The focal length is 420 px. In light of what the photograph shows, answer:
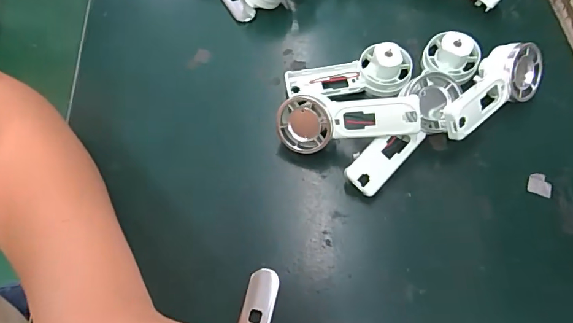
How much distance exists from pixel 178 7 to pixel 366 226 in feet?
0.84

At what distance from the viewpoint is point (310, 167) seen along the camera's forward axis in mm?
306

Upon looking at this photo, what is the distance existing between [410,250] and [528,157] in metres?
0.11

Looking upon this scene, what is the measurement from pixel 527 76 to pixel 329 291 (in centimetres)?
20.5

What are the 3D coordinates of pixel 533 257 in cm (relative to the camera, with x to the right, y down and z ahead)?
(15.6, 6.1, 26.2)

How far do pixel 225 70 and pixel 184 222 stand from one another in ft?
0.42

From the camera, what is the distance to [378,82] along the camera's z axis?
31.3cm

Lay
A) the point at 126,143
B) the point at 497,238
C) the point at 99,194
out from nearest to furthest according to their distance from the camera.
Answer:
the point at 99,194, the point at 497,238, the point at 126,143

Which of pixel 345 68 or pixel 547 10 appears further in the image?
pixel 547 10

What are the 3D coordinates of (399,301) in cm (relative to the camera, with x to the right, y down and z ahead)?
(6.9, 8.6, 25.5)

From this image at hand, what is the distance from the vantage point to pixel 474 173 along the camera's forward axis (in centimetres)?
29.0

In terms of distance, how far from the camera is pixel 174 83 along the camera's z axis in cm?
33.9

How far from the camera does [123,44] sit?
0.36 metres

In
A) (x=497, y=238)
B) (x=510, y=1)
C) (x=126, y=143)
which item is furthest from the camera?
(x=510, y=1)

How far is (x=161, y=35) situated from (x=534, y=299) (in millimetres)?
343

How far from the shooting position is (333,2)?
38.0 centimetres

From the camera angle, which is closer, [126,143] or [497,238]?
[497,238]

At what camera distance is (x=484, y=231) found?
0.27 m

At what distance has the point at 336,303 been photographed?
0.26 metres

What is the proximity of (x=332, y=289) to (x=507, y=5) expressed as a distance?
10.92 inches

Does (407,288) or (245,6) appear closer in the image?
(407,288)

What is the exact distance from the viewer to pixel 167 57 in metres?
0.35

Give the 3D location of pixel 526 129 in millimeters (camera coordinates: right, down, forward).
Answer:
(174, -23, 301)
